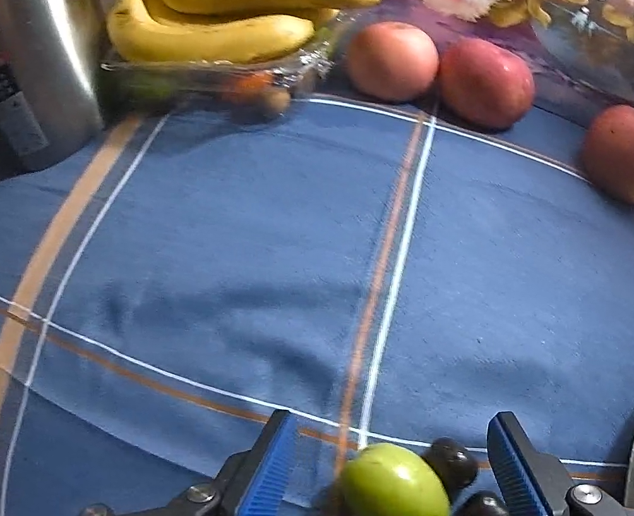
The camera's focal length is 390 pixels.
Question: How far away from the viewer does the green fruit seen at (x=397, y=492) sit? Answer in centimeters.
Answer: 13

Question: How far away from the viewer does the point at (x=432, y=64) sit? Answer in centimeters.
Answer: 27

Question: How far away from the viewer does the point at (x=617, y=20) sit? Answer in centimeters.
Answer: 22

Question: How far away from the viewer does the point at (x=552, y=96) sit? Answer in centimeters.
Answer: 30

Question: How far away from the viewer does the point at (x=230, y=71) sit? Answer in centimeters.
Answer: 24

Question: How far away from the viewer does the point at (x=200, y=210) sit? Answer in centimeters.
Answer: 24

